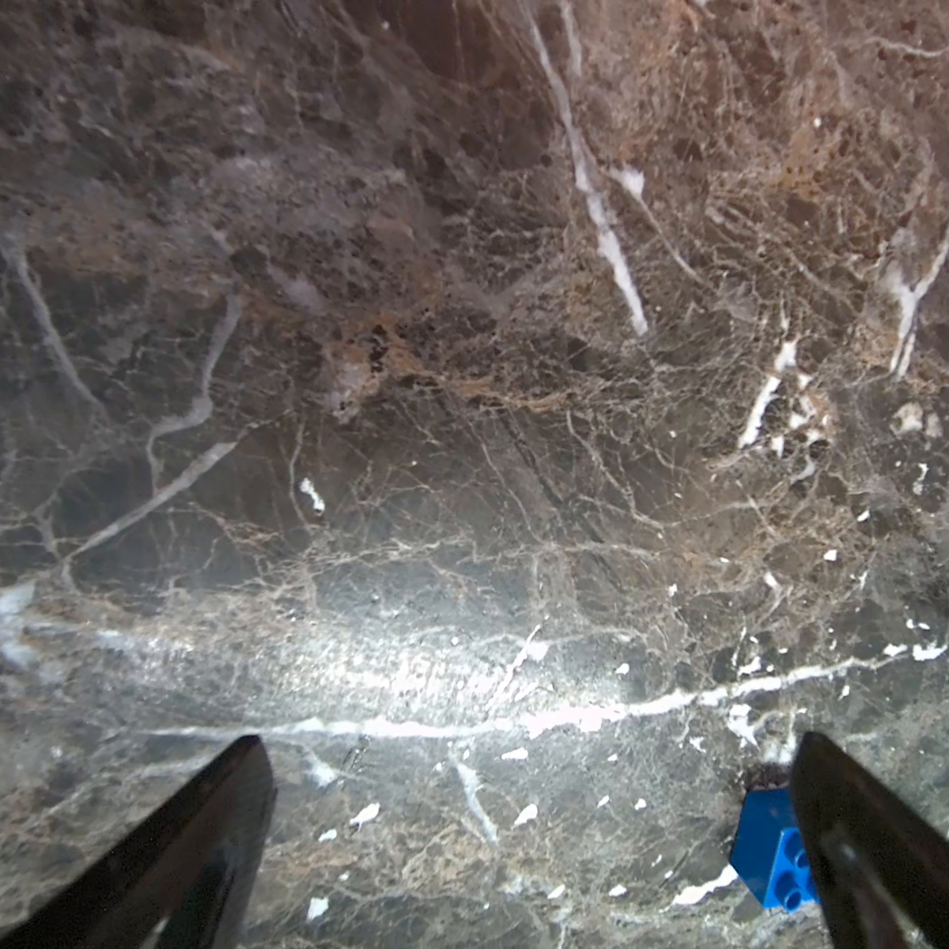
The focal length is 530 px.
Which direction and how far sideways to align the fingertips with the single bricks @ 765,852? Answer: Maybe 9.1 cm to the right.
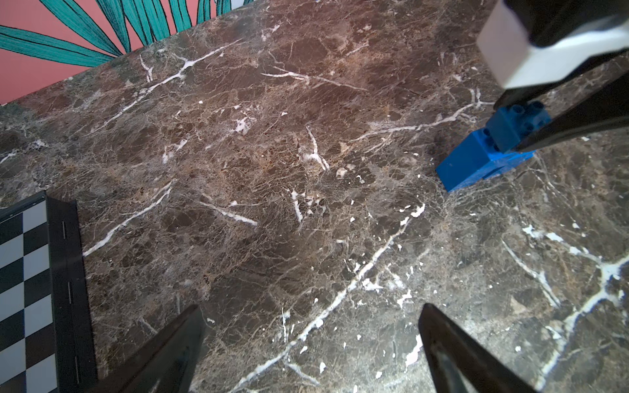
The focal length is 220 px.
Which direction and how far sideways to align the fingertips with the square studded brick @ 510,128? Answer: Maybe 15.6 cm to the right.
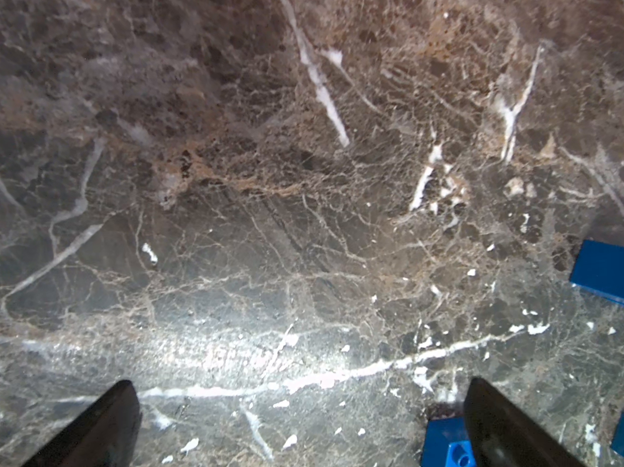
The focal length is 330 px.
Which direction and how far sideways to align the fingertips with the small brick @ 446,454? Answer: Maybe 8.9 cm to the right.
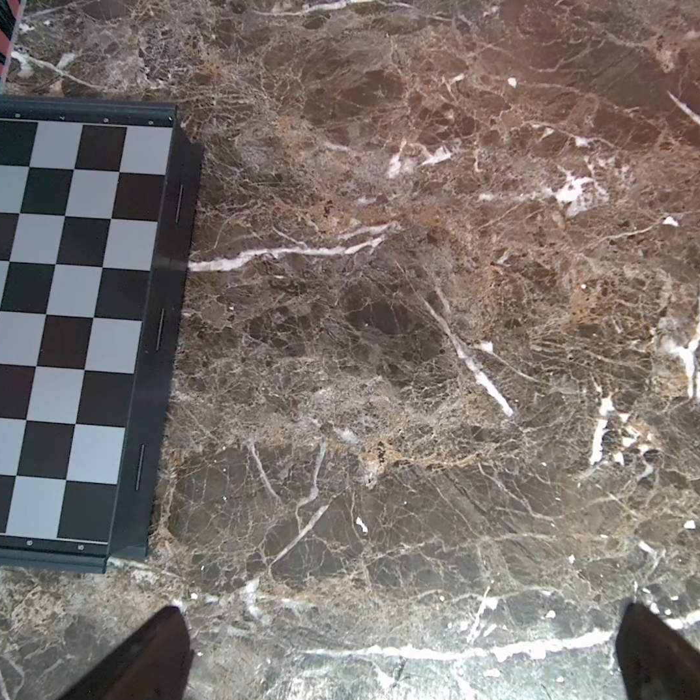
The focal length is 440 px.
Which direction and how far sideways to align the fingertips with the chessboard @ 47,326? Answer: Maybe 19.4 cm to the left.
